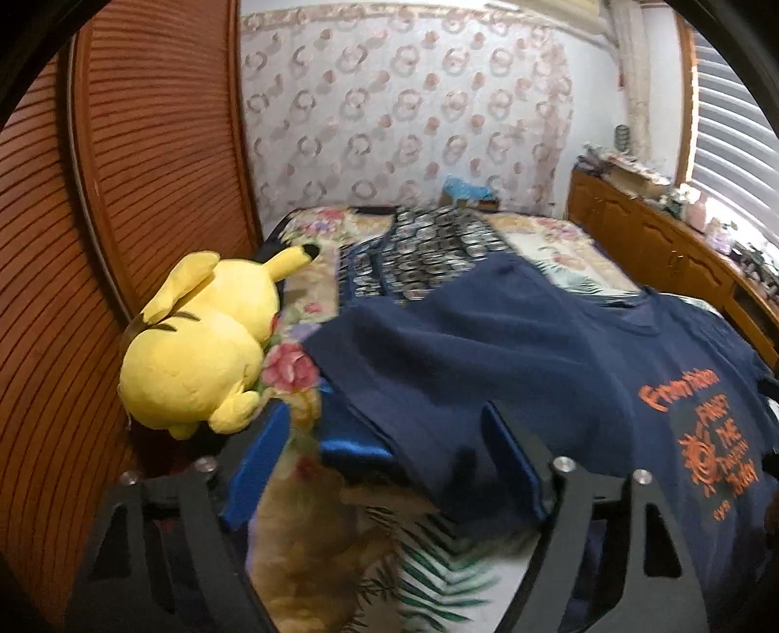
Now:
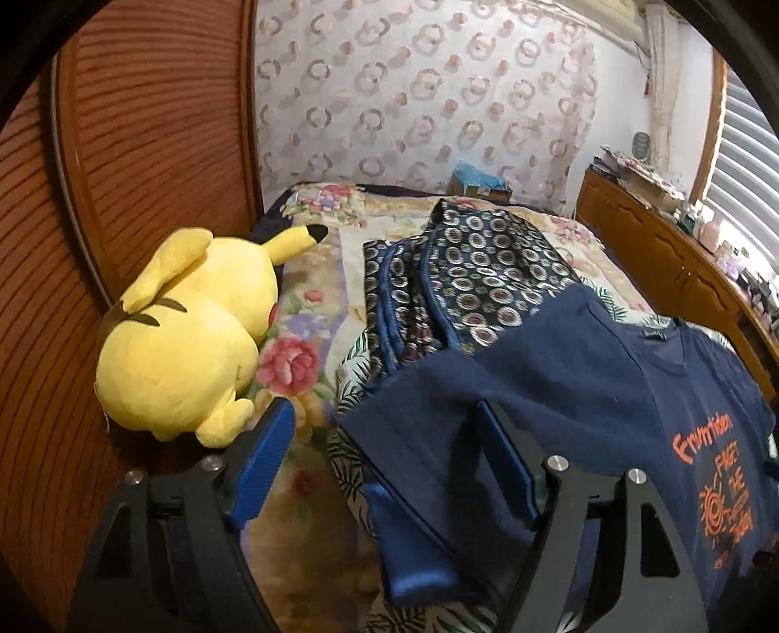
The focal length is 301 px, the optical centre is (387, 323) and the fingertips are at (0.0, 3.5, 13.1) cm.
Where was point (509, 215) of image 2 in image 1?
[458, 210]
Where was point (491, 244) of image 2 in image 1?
[437, 235]
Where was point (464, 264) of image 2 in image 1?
[412, 252]
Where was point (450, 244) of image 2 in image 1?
[401, 238]
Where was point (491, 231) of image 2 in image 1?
[438, 224]
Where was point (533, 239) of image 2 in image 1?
[475, 227]
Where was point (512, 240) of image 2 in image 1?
[455, 230]
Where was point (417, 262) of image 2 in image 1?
[374, 255]
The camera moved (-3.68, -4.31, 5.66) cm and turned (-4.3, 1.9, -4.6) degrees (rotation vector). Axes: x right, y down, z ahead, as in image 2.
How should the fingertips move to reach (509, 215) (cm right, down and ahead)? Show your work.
In image 1: (458, 210)
Lens distortion: too large to triangulate
Depth ≈ 25.7 cm
Right of the camera ≈ 11.6 cm
Down from the camera ≈ -10.3 cm
From the fingertips = (right, down, depth) - fingertips = (11.6, -10.3, 25.7) - (0.0, 3.5, 13.1) = (11.6, -13.8, 12.6) cm
If I closed now, would that point be between the fingertips? no
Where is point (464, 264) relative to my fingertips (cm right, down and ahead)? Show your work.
In image 1: (412, 252)
Lens distortion: small
Without the rotation = (412, 252) rotated by (4.3, -1.9, 4.6) degrees = (409, 230)
Disparity in x = 409 - 464 = -55 px
Pixels from centre = 409 - 387 = 22 px
Depth = (focal length * move right - pixels from centre * move ahead) / disparity = (301 * (-3.68) - 22 * 5.66) / (-55) = (-1107.68 - 124.52) / (-55) = -1232.2 / (-55) = 22.4 cm
Right of the camera ≈ 6.0 cm
Down from the camera ≈ -4.6 cm
From the fingertips = (right, down, depth) - fingertips = (6.0, -4.6, 22.4) - (0.0, 3.5, 13.1) = (6.0, -8.1, 9.3) cm
If I closed now, would that point be between the fingertips? no
